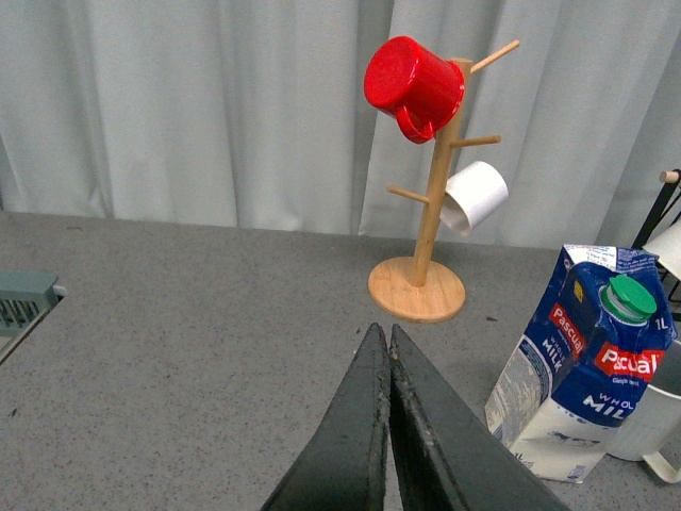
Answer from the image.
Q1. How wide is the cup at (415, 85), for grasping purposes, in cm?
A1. 9 cm.

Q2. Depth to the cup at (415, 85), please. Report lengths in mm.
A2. 369 mm.

